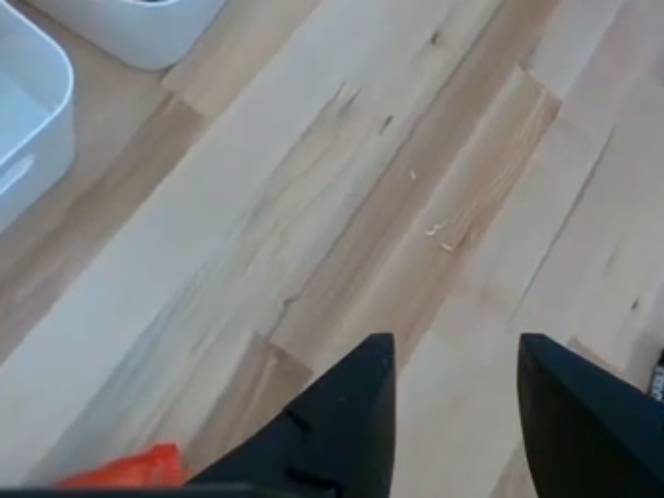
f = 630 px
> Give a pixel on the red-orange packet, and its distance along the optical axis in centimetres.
(132, 467), 29 centimeters
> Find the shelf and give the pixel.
not found
